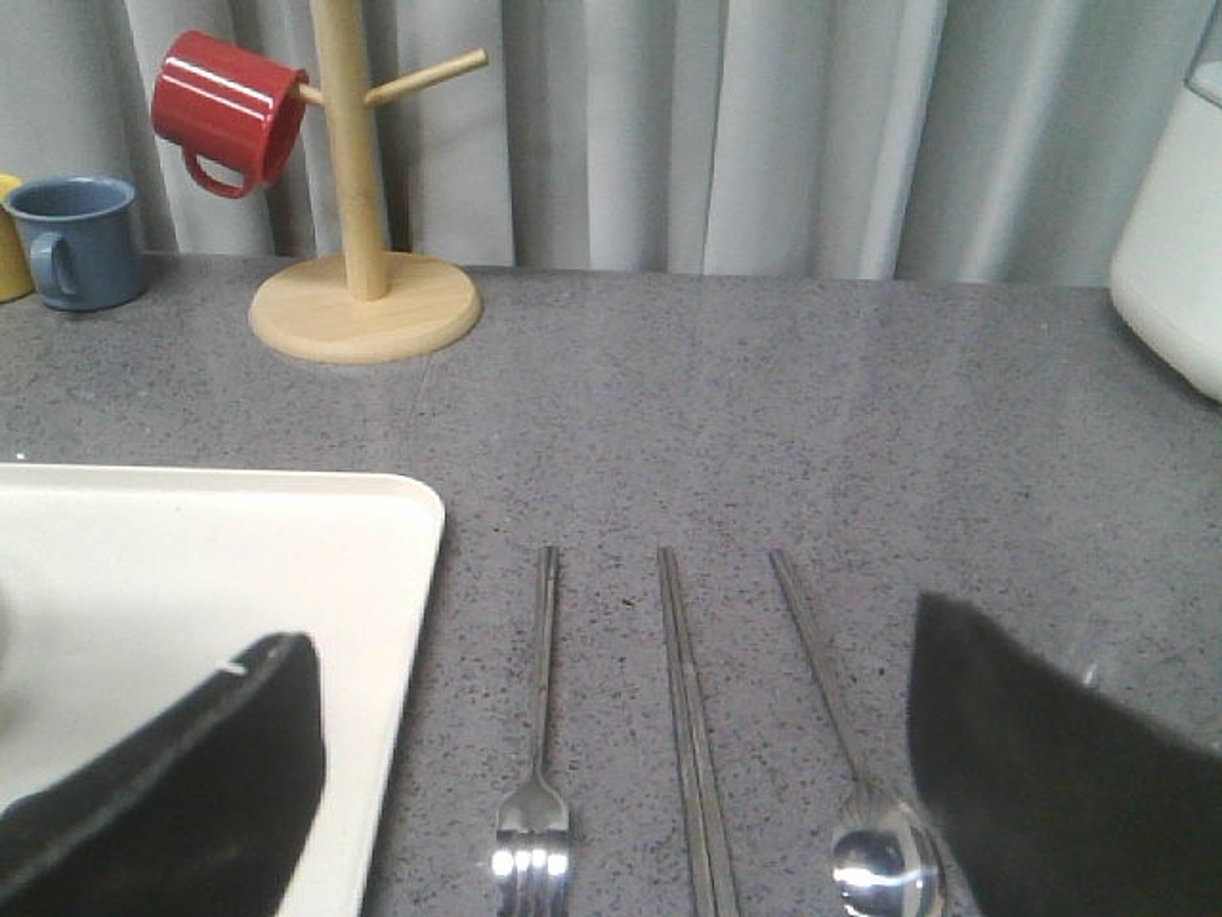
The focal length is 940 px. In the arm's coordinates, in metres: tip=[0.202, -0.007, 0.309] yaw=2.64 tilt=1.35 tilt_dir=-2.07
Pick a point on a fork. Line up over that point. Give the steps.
Fork: at (531, 816)
Spot straight below the gripper: below the image
Gap right in the image: about -0.032 m
Gap up in the image: about 0.124 m
Image right, in the arm's axes = (cos(yaw), sin(yaw)) = (cos(2.64), sin(2.64)) = (-0.877, 0.481)
Image up, in the arm's axes = (-sin(yaw), cos(yaw)) = (-0.481, -0.877)
Move = gap right * image right + gap up * image up = -0.032 * (-0.877, 0.481) + 0.124 * (-0.481, -0.877) = (-0.032, -0.124) m
Target = tip + move = (0.202, -0.007) + (-0.032, -0.124) = (0.170, -0.131) m
Length of the move = sqrt((-0.032)^2 + (-0.124)^2) = 0.128 m
Lined up to begin with (within 0.02 m)? 0.128 >= 0.02, so no
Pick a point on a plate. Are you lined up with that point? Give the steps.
Plate: at (142, 574)
Spot straight below the gripper: below the image
Gap right in the image: about -0.211 m
Gap up in the image: about 0.238 m
Image right, in the arm's axes = (cos(yaw), sin(yaw)) = (cos(2.64), sin(2.64)) = (-0.877, 0.481)
Image up, in the arm's axes = (-sin(yaw), cos(yaw)) = (-0.481, -0.877)
Move = gap right * image right + gap up * image up = -0.211 * (-0.877, 0.481) + 0.238 * (-0.481, -0.877) = (0.071, -0.310) m
Target = tip + move = (0.202, -0.007) + (0.071, -0.310) = (0.273, -0.317) m
Length of the move = sqrt(0.071^2 + (-0.310)^2) = 0.318 m
Lined up (within 0.02 m)? 0.318 >= 0.02, so no
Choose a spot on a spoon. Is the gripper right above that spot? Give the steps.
Spoon: at (888, 874)
Spot straight below the gripper: below the image
Gap right in the image: about 0.089 m
Gap up in the image: about 0.106 m
Image right, in the arm's axes = (cos(yaw), sin(yaw)) = (cos(2.64), sin(2.64)) = (-0.877, 0.481)
Image up, in the arm's axes = (-sin(yaw), cos(yaw)) = (-0.481, -0.877)
Move = gap right * image right + gap up * image up = 0.089 * (-0.877, 0.481) + 0.106 * (-0.481, -0.877) = (-0.129, -0.050) m
Target = tip + move = (0.202, -0.007) + (-0.129, -0.050) = (0.073, -0.057) m
Length of the move = sqrt((-0.129)^2 + (-0.050)^2) = 0.138 m
Lined up (within 0.02 m)? 0.138 >= 0.02, so no
